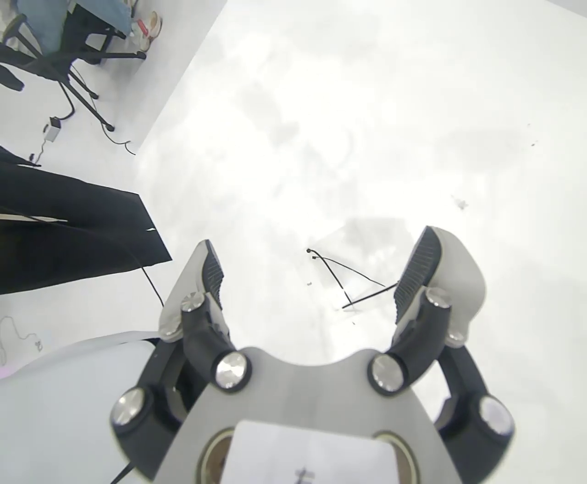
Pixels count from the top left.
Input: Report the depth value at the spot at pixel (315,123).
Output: 28.9 centimeters
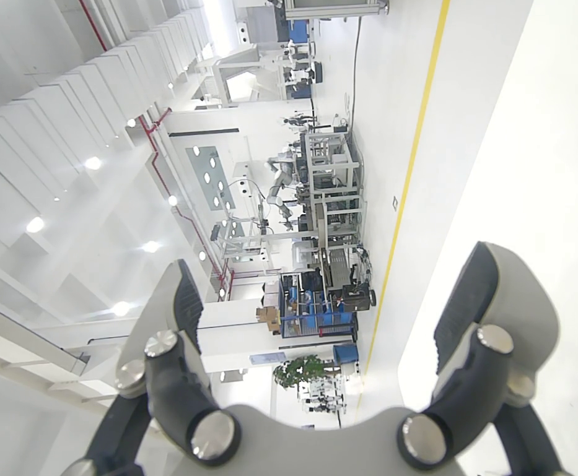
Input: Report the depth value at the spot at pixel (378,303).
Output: 386.9 centimeters
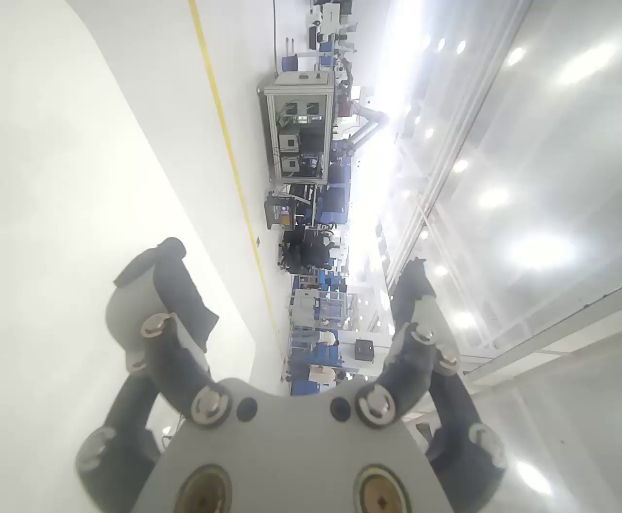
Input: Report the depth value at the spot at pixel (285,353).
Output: 638.9 centimeters
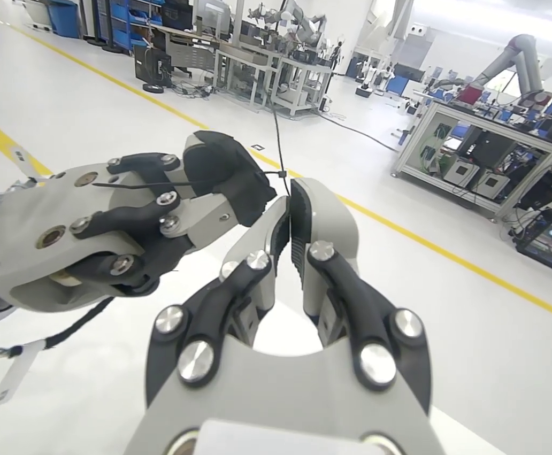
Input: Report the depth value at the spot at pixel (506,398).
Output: 118.0 centimeters
